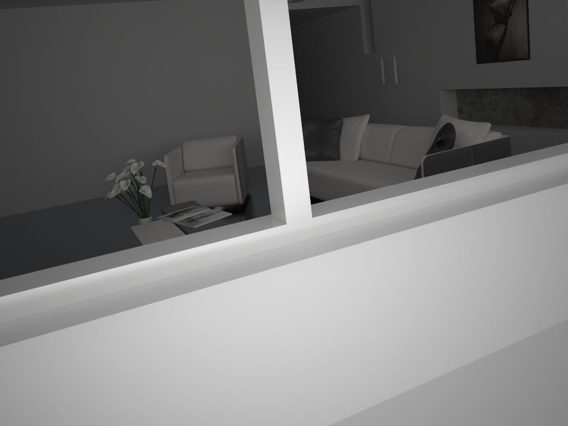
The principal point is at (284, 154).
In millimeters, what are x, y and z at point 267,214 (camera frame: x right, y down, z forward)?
(-161, 589, 4797)

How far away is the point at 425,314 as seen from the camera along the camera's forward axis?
2.01 meters

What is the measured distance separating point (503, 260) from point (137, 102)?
5474 millimetres

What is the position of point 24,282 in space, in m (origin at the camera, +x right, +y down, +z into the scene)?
(-0.62, 0.30, 1.16)

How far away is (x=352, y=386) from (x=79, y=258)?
120 inches

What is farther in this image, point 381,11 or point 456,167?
point 381,11

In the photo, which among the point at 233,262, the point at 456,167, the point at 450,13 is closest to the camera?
the point at 233,262

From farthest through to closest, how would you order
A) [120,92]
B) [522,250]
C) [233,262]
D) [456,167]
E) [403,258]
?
1. [120,92]
2. [456,167]
3. [522,250]
4. [403,258]
5. [233,262]

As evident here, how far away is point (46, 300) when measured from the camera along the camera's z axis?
1.12 metres

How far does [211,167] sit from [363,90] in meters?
3.61

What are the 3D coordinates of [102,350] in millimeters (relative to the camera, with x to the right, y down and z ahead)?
(-555, 601, 1497)

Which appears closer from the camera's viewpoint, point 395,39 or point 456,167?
point 456,167

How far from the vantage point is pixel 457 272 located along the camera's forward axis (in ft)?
6.75

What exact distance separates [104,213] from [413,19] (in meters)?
4.77

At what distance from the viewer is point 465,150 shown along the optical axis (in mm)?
3535

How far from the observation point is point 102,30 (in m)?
6.35

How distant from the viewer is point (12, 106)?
603 centimetres

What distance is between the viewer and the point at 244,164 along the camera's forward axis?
5583mm

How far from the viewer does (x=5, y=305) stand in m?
1.09

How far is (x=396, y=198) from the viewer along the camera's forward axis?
4.91 feet

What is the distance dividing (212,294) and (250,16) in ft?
2.97

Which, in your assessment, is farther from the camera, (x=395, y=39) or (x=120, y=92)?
(x=395, y=39)

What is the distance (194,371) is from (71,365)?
15.3 inches
